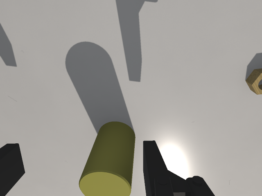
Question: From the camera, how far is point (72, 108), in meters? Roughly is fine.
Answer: 0.14 m

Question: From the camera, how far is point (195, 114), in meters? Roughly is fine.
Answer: 0.14 m

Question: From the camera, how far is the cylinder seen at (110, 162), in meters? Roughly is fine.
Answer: 0.11 m

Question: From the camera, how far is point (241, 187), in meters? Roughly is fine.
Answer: 0.17 m

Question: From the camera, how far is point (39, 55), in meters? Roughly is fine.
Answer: 0.12 m

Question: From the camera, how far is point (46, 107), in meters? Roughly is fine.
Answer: 0.15 m

